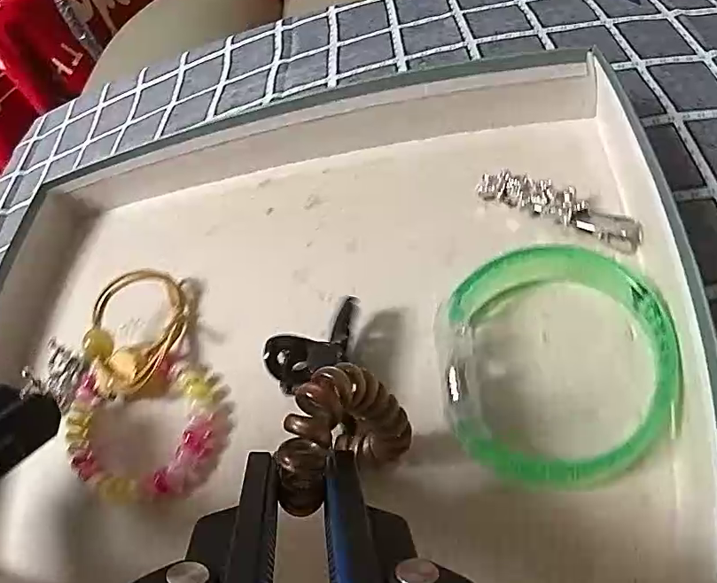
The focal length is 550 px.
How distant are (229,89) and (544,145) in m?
0.206

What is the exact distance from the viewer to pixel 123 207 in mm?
279

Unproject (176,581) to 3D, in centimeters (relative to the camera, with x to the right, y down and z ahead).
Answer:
(-2.6, 4.2, 6.8)

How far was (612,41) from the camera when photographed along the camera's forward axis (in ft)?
0.787

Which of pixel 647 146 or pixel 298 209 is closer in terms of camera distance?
pixel 647 146

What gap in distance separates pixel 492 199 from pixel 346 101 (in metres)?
0.074

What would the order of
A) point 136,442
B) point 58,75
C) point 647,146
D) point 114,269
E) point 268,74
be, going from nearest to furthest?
point 647,146 < point 136,442 < point 114,269 < point 268,74 < point 58,75

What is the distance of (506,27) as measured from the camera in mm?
269

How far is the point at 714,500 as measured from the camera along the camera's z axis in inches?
4.03

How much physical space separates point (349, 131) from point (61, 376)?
0.167 metres

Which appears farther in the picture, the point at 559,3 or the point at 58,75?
the point at 58,75

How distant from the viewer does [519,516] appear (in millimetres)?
138

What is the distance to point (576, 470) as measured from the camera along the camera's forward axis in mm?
132

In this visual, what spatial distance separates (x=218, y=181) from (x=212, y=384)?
0.383 feet

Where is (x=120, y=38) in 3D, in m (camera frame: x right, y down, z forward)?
(-0.300, -0.340, 0.613)

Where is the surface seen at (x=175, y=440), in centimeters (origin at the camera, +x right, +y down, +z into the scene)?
(-6.5, 5.4, 18.3)

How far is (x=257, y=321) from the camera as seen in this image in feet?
0.671

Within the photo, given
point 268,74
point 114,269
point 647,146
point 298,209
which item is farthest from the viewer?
point 268,74

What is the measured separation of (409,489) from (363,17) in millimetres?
294

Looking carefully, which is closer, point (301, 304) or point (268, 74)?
point (301, 304)

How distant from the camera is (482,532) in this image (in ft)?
0.455

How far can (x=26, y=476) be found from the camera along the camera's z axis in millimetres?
198

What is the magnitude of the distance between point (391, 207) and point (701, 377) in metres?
0.134
